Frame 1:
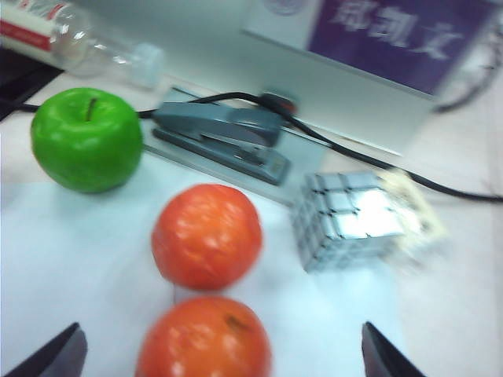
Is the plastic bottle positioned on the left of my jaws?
yes
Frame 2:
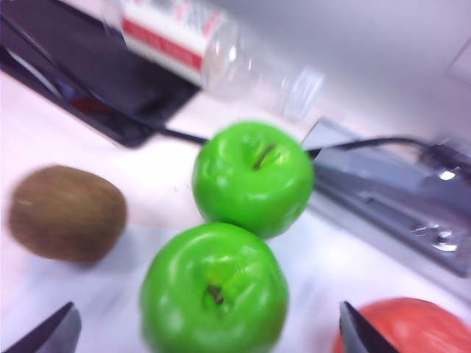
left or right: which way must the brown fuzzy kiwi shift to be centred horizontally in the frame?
right
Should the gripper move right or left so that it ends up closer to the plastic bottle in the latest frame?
left
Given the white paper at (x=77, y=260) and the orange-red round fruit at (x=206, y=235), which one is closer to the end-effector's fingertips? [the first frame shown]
orange-red round fruit
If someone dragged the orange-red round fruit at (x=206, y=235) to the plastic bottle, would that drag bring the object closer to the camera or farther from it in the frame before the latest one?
farther
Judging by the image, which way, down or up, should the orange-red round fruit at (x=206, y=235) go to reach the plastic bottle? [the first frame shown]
up
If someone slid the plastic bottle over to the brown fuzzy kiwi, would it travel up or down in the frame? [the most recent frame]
down
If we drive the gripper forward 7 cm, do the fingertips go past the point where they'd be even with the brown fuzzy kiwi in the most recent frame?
no
